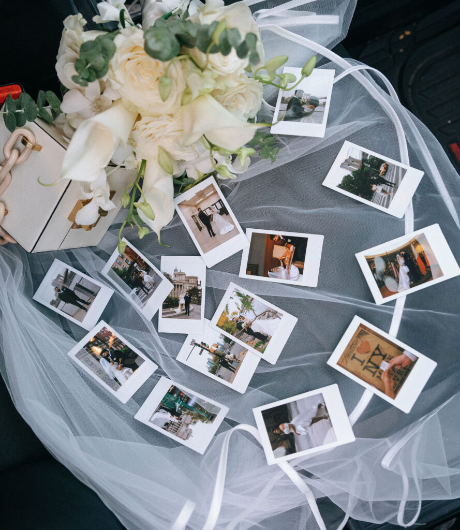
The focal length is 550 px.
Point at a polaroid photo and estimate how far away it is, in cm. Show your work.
Position in the image: (381, 364)
Edge pixels: (341, 338), (421, 388)
Size in the image = √((421 − 341)² + (388 − 338)²) = 94 px
Real size ≈ 9.1 cm
Depth = focal length × real size ÷ size in the image = 550 × 9.1 ÷ 94 = 53.2 cm
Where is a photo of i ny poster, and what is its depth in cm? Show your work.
Position in the image: (373, 358)
Edge pixels: (351, 339), (402, 384)
Size in the image = √((402 − 351)² + (384 − 339)²) = 68 px
Real size ≈ 6.6 cm
Depth = focal length × real size ÷ size in the image = 550 × 6.6 ÷ 68 = 53.4 cm
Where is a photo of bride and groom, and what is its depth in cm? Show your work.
Position in the image: (404, 266)
Edge pixels: (373, 278), (435, 256)
Size in the image = √((435 − 373)² + (278 − 256)²) = 66 px
Real size ≈ 6.3 cm
Depth = focal length × real size ÷ size in the image = 550 × 6.3 ÷ 66 = 52.5 cm
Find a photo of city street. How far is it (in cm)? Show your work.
Position in the image: (184, 414)
Edge pixels: (154, 409), (214, 419)
Size in the image = √((214 − 154)² + (419 − 409)²) = 61 px
Real size ≈ 6.0 cm
Depth = focal length × real size ÷ size in the image = 550 × 6.0 ÷ 61 = 54.1 cm
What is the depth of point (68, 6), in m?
0.555
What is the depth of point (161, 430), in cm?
53.9
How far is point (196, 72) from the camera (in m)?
0.377
